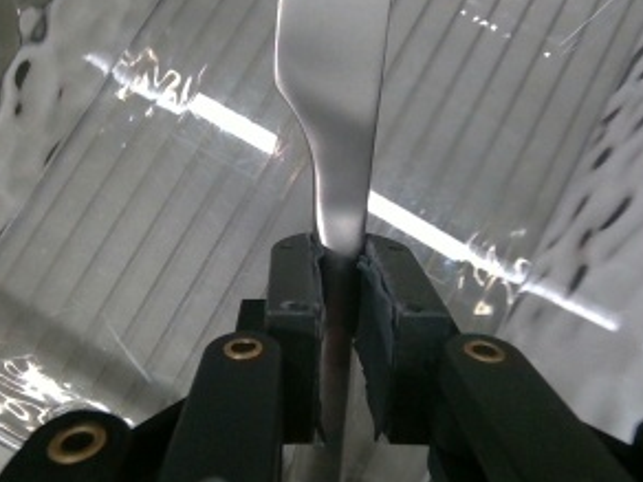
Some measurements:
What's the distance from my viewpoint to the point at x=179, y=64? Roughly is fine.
0.15 m.
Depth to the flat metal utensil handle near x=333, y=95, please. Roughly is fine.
0.09 m.
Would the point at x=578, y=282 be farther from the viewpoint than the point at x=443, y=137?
No.
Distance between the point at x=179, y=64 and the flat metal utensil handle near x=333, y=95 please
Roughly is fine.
0.09 m.
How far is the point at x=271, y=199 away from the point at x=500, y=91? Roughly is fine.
0.08 m.
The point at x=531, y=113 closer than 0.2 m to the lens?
Yes.
